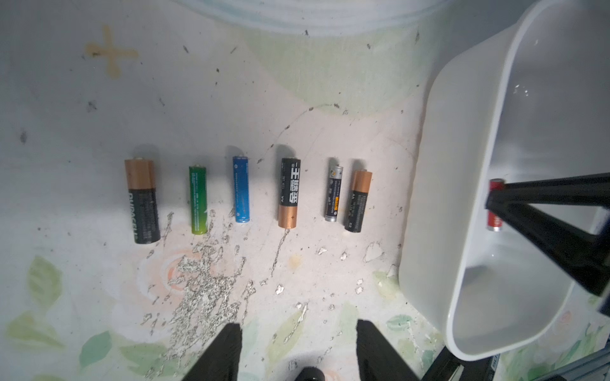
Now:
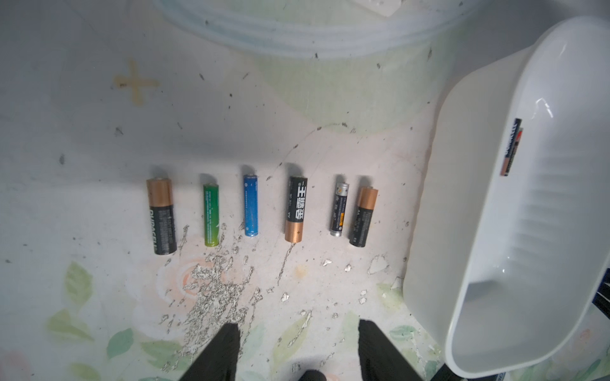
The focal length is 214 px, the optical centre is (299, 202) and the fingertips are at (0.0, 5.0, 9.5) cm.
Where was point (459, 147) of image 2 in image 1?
[450, 128]
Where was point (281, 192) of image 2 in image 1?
[273, 176]
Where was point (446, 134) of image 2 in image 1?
[436, 117]
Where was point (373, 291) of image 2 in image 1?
[369, 280]
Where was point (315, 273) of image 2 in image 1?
[310, 263]
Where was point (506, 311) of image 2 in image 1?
[498, 295]
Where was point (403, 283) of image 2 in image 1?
[399, 270]
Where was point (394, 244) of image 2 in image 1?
[388, 230]
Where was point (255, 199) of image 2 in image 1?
[246, 182]
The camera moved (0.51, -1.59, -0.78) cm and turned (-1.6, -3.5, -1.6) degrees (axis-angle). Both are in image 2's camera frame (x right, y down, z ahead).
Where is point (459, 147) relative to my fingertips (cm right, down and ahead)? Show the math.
Match in image 1: (450, 128)
Lens distortion: small
With the camera's turn undone = (450, 128) rotated by (1.6, 3.5, 1.6) degrees = (474, 122)
Disparity in y = 122 - 147 = -25 px
Pixels from centre = 122 - 202 = -80 px
Depth = (focal length × move down - pixels from centre × move ahead) / disparity = (214 × (-1.59) - (-80) × (-0.78)) / (-25) = (-340.26 - 62.4) / (-25) = -402.66 / (-25) = 16.1 cm
Right of the camera ≈ 12.1 cm
Down from the camera ≈ -3.9 cm
Offset = (right, down, depth) - fingertips = (12.1, -3.9, 16.1) - (0.0, 5.0, 9.5) = (12.1, -8.9, 6.6) cm
Is that point where the fingertips would close? no
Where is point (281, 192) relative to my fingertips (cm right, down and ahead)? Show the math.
Match in image 1: (273, 176)
Lens distortion: small
With the camera's turn undone = (273, 176) rotated by (1.6, 3.5, 1.6) degrees = (287, 170)
Disparity in y = 170 - 192 = -22 px
Pixels from centre = 170 - 202 = -32 px
Depth = (focal length × move down - pixels from centre × move ahead) / disparity = (214 × (-1.59) - (-32) × (-0.78)) / (-22) = (-340.26 - 24.96) / (-22) = -365.22 / (-22) = 16.6 cm
Right of the camera = (x - centre x) × depth / focal length = (281 - 299) × 16.6 / 214 = -1.4 cm
Down from the camera = (y - centre y) × depth / focal length = (192 - 202) × 16.6 / 214 = -0.8 cm
Offset = (right, down, depth) - fingertips = (-1.4, -0.8, 16.6) - (0.0, 5.0, 9.5) = (-1.4, -5.8, 7.1) cm
Is that point where the fingertips would close? no
